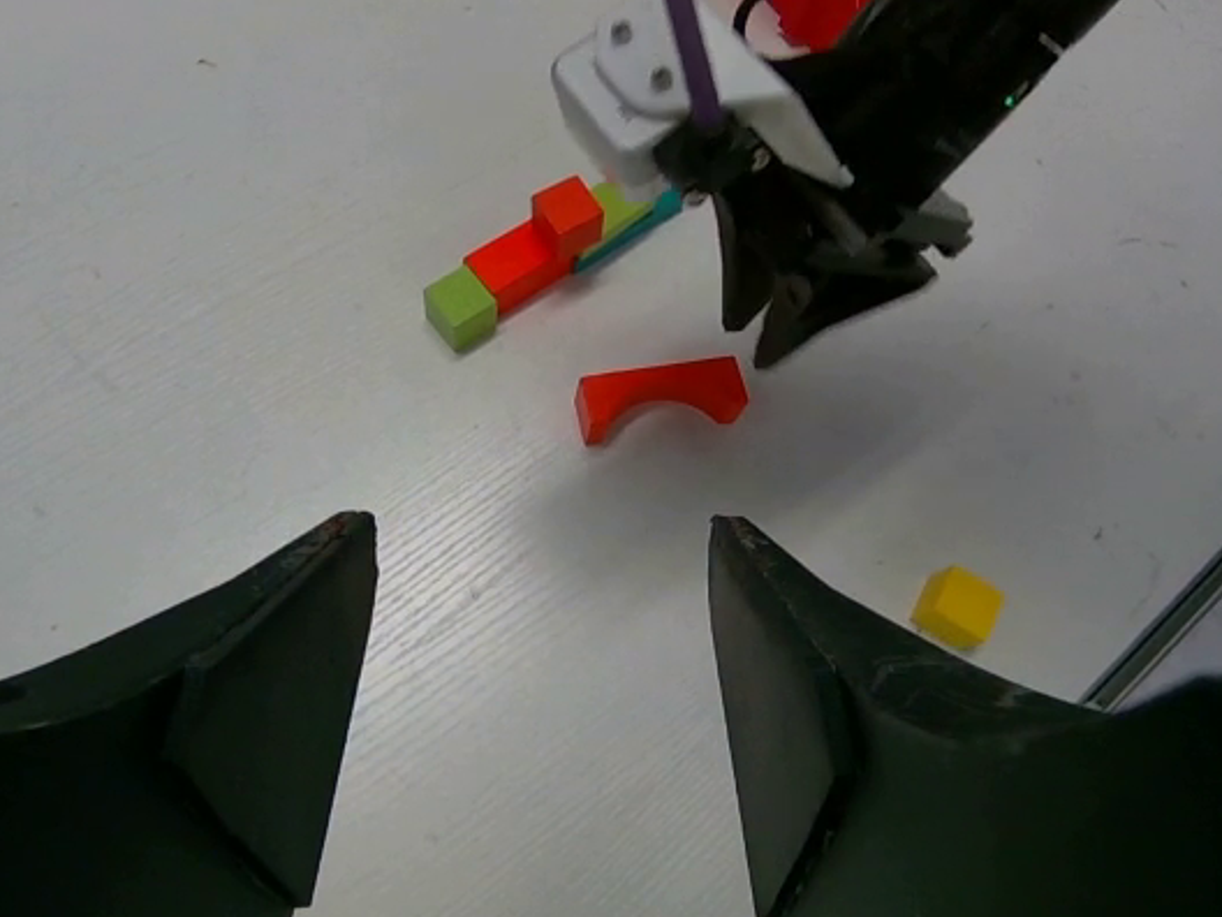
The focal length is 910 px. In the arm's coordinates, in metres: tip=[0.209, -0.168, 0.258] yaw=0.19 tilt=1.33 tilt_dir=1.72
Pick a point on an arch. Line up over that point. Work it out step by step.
Arch: pixel (653, 383)
Where the gripper would land: (480, 728)
Gap right in the picture ≈ 0.073 m
Gap up in the picture ≈ 0.150 m
Picture right, in the arm's axes = (cos(yaw), sin(yaw)) = (cos(0.19), sin(0.19)) = (0.982, 0.189)
Picture up, in the arm's axes = (-sin(yaw), cos(yaw)) = (-0.189, 0.982)
Move = gap right · picture right + gap up · picture up = 0.073 · (0.982, 0.189) + 0.150 · (-0.189, 0.982) = (0.043, 0.161) m
New position = tip + move = (0.209, -0.168) + (0.043, 0.161) = (0.252, -0.007) m
Length of the move = √(0.043² + 0.161²) = 0.167 m
Lined up before the move (within 0.02 m)? 0.167 ≥ 0.02, so no
